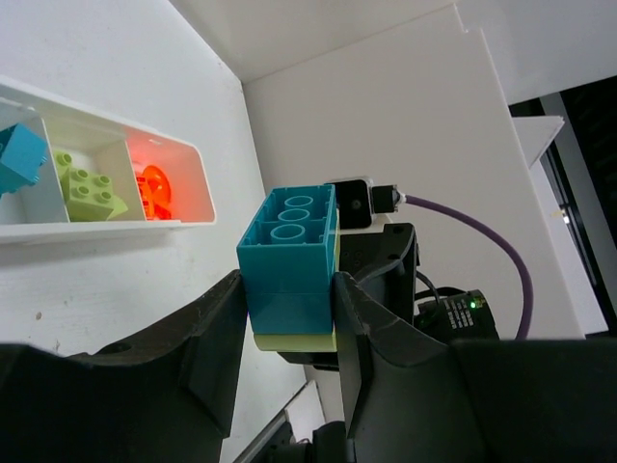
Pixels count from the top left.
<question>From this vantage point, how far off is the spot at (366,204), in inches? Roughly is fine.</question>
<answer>Roughly 12 inches.</answer>
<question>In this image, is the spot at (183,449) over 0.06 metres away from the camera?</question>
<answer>Yep</answer>
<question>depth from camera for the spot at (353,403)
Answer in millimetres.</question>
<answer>92 millimetres or so.</answer>
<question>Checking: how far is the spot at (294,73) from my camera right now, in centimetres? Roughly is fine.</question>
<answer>Looks like 90 centimetres.</answer>
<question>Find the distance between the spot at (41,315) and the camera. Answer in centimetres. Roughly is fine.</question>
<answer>27 centimetres, roughly.</answer>
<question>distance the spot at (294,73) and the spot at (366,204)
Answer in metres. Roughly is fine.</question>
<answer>I get 0.70 metres.</answer>
